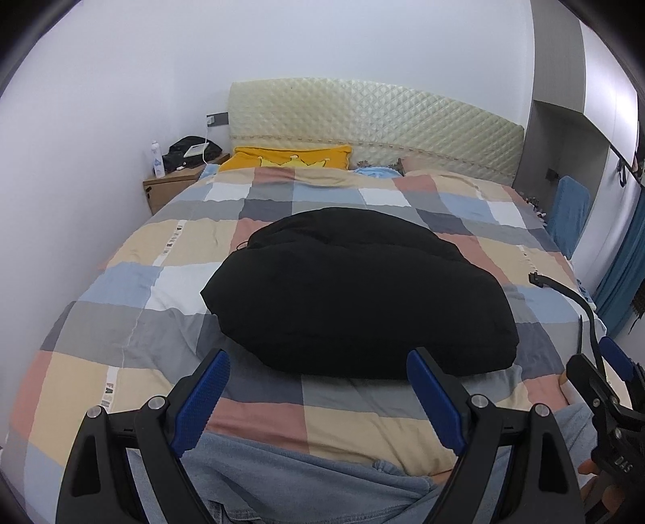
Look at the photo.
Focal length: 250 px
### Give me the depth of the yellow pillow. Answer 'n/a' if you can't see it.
105.7 centimetres

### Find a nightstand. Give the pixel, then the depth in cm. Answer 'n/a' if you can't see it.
(171, 188), 110.6 centimetres

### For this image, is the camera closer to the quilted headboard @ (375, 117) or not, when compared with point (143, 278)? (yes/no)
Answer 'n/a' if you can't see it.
No

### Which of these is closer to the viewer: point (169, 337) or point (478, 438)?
Point (478, 438)

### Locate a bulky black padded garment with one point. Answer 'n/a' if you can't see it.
(358, 298)

